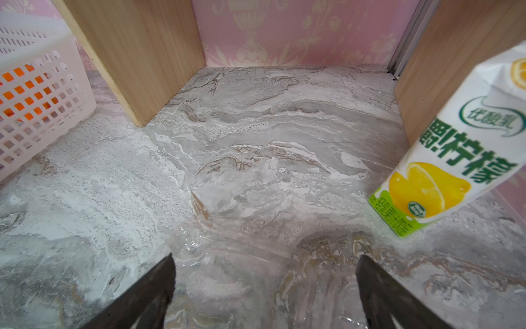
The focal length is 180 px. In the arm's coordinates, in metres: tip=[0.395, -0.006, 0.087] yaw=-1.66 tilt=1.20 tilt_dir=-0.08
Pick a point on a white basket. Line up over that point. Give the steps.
White basket: pixel (46, 94)
Where the gripper would land: (264, 294)
Error right in the picture ≈ -0.265 m
Error up in the picture ≈ 0.176 m
Picture right, in the arm's axes = (cos(yaw), sin(yaw)) = (cos(-1.66), sin(-1.66)) = (-0.089, -0.996)
Picture up, in the arm's axes = (-sin(yaw), cos(yaw)) = (0.996, -0.089)
Move = error right × picture right + error up × picture up = -0.265 × (-0.089, -0.996) + 0.176 × (0.996, -0.089) = (0.199, 0.248) m
Target = tip + move = (0.395, -0.006) + (0.199, 0.248) = (0.594, 0.242) m
Length of the move = √(0.199² + 0.248²) = 0.318 m
Lined up already (within 0.02 m)? 0.318 ≥ 0.02, so no
